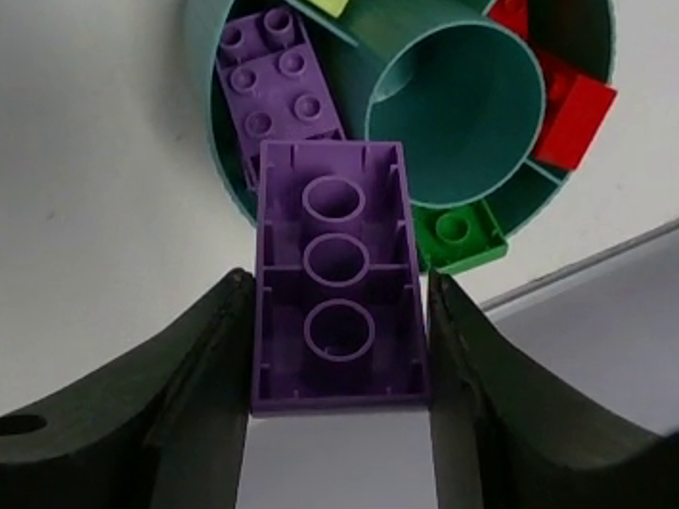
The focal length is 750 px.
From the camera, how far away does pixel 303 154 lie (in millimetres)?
165

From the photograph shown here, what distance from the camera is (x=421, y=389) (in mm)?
135

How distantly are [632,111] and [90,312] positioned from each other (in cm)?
30.2

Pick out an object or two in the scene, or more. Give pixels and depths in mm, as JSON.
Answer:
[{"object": "green brick", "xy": [461, 236], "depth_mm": 285}, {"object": "purple brick", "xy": [333, 236], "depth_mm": 151}]

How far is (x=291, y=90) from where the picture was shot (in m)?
0.238

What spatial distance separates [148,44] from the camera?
308 mm

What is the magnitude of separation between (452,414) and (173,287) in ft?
0.958

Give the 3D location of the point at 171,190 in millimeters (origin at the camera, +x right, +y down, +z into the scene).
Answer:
(-77, -30, 346)

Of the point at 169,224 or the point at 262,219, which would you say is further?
the point at 169,224

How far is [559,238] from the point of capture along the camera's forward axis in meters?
0.433

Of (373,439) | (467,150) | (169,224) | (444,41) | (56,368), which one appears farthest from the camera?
(373,439)

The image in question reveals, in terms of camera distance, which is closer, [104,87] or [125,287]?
[104,87]

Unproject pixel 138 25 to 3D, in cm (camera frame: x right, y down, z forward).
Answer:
(-8.2, -9.3, 30.3)

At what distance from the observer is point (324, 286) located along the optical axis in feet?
0.473

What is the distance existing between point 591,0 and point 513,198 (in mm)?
79

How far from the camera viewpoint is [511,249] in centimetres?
42.6

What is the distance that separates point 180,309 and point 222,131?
157mm

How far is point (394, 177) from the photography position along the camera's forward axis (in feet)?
0.535
